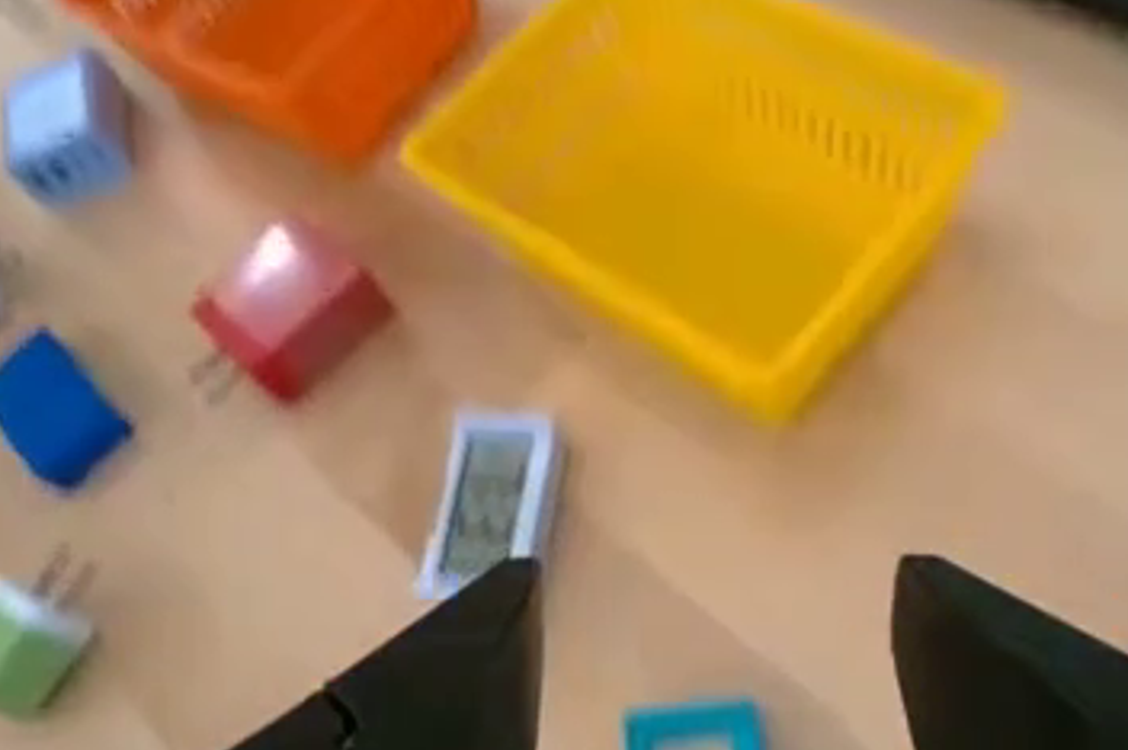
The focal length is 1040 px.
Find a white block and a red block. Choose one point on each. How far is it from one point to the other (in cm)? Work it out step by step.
White block: pixel (479, 498), depth ≈ 31.7 cm
Red block: pixel (283, 306), depth ≈ 35.5 cm
Offset across the image ≈ 9.6 cm
Depth offset = 35.5 - 31.7 = 3.8 cm
Distance = sqrt(offset across the image^2 + depth offset^2) = sqrt(9.6^2 + 3.8^2) = 10.3 cm
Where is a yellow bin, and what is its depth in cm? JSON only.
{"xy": [713, 158], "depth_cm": 37.0}
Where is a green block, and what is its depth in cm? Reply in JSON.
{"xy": [20, 645], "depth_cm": 32.0}
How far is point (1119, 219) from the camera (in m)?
0.321
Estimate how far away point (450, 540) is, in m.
0.313
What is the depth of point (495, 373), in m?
0.353
